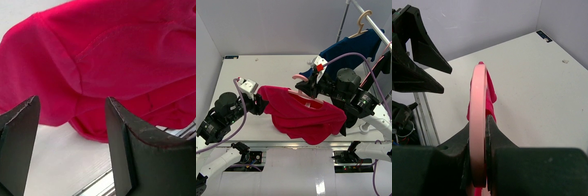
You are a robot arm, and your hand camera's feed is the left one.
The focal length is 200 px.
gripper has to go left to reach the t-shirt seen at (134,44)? no
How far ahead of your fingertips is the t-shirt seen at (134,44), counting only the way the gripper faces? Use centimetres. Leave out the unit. 5.6
